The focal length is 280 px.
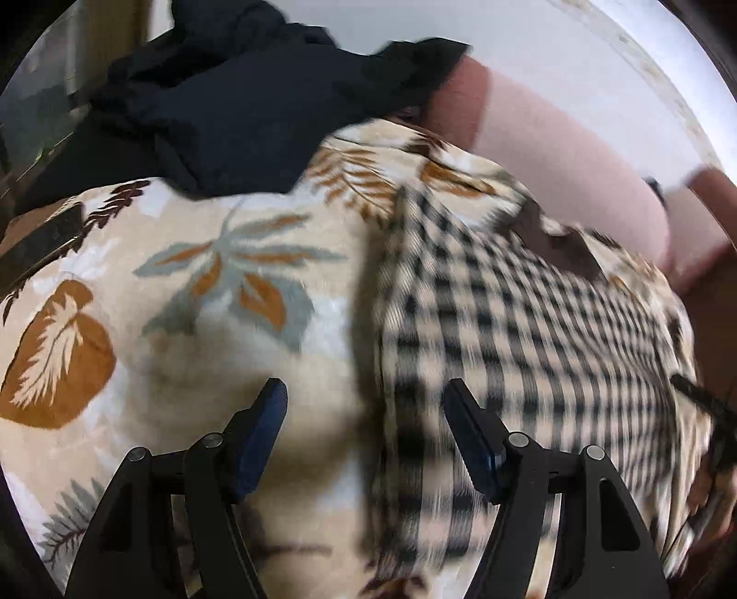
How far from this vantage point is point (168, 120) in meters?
0.169

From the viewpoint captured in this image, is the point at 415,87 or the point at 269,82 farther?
the point at 415,87

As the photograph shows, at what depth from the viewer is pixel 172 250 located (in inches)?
7.20

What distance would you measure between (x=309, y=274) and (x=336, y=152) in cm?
18.9

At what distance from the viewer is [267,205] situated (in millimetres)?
229

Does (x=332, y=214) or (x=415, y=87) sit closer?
(x=332, y=214)

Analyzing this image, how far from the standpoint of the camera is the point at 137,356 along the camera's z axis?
13.2 centimetres

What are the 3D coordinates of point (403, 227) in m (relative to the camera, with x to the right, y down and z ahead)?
(0.024, -0.054, 0.183)

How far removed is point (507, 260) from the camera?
24.2 centimetres

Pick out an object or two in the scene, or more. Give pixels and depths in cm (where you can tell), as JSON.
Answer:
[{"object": "beige-and-black checked garment", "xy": [529, 332], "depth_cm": 18.0}, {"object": "leaf-printed blanket", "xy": [193, 286], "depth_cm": 16.5}, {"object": "white wall", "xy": [575, 60]}]

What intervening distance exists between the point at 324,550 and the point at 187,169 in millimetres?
303

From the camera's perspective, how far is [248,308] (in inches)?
6.25

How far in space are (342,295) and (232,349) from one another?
86mm

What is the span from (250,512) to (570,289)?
0.338 metres

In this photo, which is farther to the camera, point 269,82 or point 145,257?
point 269,82

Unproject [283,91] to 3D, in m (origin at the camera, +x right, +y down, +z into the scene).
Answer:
(-0.082, -0.213, 0.211)

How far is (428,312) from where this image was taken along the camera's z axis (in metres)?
0.163

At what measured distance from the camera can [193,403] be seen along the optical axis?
12.5 centimetres
